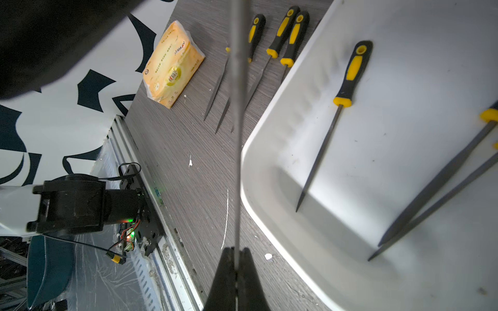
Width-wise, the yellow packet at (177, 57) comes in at thirteen centimetres.
